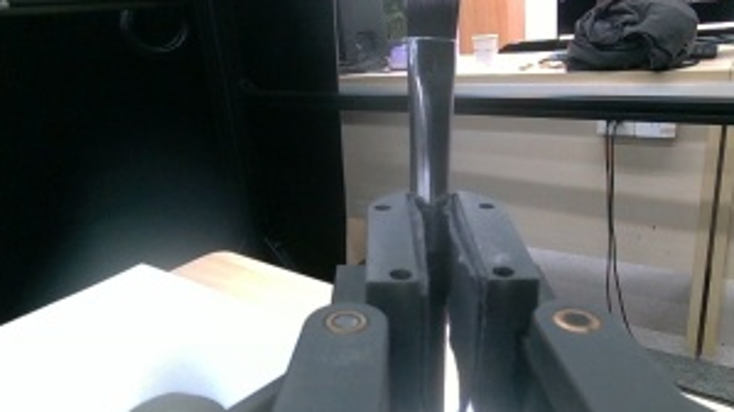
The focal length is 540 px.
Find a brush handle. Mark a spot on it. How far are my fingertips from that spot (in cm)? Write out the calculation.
Where the fingertips would meet: at (426, 236), depth ≈ 11.2 cm
Brush handle: at (430, 52), depth ≈ 9.9 cm
Forward = object depth - fingertip depth = 9.9 - 11.2 = -1.3 cm
Right of the fingertips ≈ 0.0 cm
Down from the fingertips ≈ -3.5 cm
Straight-line distance = √(forward² + right² + down²) = √((-1.3)² + 0.0² + (-3.5)²) = 3.7 cm
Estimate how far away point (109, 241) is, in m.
1.368
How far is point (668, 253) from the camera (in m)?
1.327
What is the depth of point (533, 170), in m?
1.453
